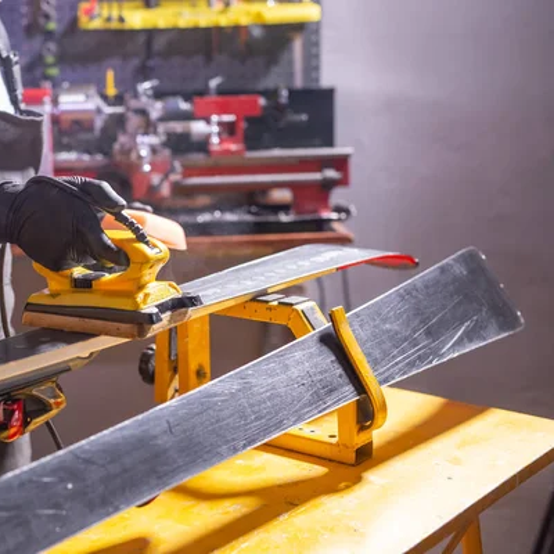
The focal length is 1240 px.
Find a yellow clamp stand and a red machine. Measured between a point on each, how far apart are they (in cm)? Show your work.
Yellow clamp stand: at (301, 322), depth: about 176.9 cm
Red machine: at (212, 166), depth: about 280.8 cm
Difference in the image plane: about 32.0 cm
Depth difference = 280.8 - 176.9 = 103.9 cm
Total distance = sqrt(difference in the image plane^2 + depth difference^2) = sqrt(32.0^2 + 103.9^2) = 108.7 cm
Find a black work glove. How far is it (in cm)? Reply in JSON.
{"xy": [54, 220], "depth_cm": 150.1}
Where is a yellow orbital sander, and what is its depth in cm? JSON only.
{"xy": [117, 284], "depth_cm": 158.0}
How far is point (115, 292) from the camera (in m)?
1.579
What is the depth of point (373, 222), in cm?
302.6
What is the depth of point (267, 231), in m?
2.727
